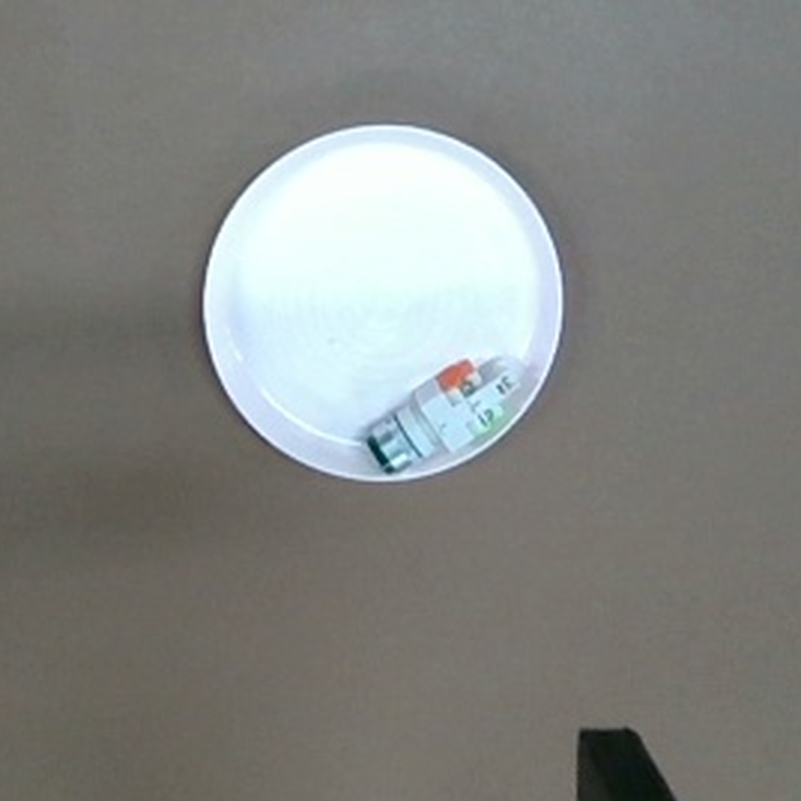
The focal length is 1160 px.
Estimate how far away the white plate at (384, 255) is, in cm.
60.3
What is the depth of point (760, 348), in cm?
61.7
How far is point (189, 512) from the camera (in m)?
0.633
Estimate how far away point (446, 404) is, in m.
0.589
